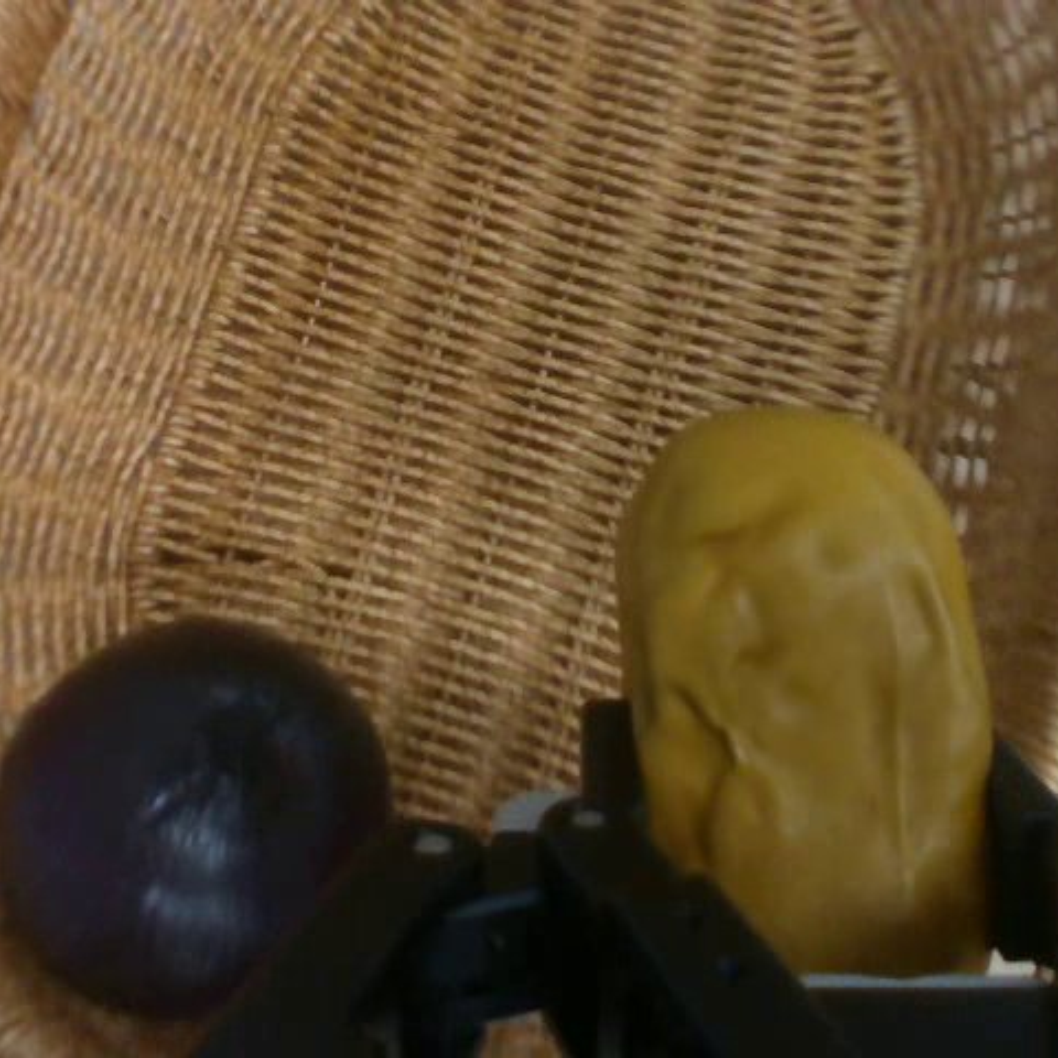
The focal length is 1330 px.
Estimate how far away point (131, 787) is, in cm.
25.5
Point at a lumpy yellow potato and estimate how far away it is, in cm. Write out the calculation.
Location: (805, 686)
Opposite edges: (631, 704), (988, 684)
Size in the image = √((988 - 631)² + (704 - 684)²) = 358 px
Physical size ≈ 4.1 cm
Distance = focal length · physical size / size in the image = 1330 · 4.1 / 358 = 15.2 cm
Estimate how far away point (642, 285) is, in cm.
33.1
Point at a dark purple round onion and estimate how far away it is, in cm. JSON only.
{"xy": [190, 818], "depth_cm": 25.4}
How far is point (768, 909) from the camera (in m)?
0.145
